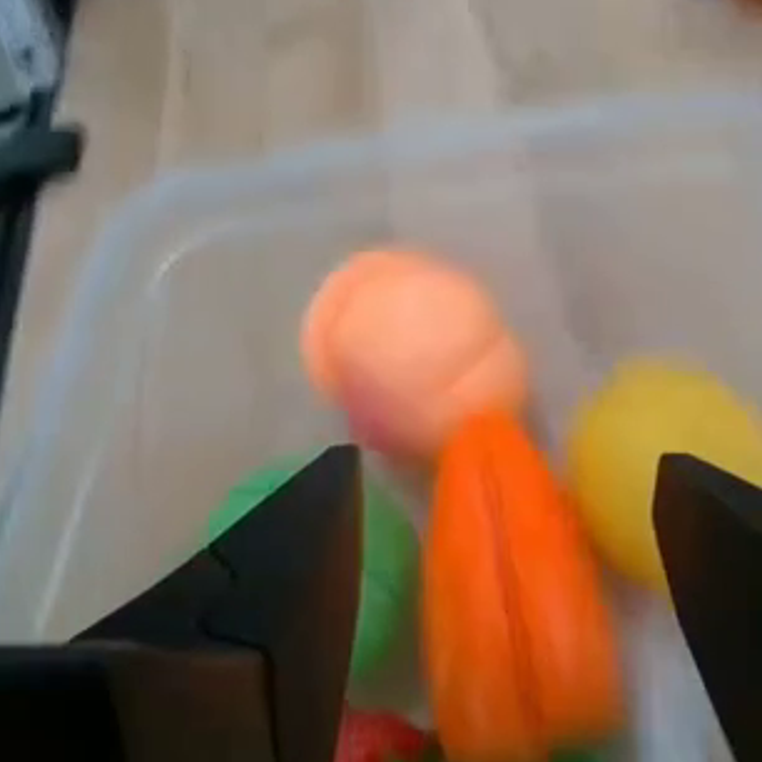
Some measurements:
Please check if the peach-coloured fruit located at column 404, row 357's width goes beyond 3 cm. Yes.
Distance between the peach-coloured fruit located at column 404, row 357 and the long orange carrot located at column 509, row 576 please
(Unit: cm) Digits only. 5.6
Quick one: depth of the long orange carrot located at column 509, row 576 (cm)? Digits only. 15.3
